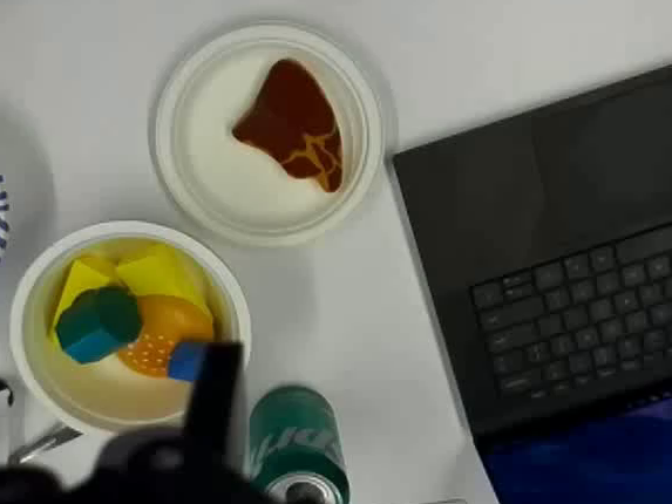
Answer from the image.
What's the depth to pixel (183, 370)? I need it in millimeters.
569 mm

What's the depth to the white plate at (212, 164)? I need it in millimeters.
593 mm

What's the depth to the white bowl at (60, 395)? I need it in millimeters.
577 mm

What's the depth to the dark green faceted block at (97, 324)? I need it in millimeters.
541 mm

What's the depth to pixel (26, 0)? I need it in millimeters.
554 mm

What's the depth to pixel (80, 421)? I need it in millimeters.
578 mm

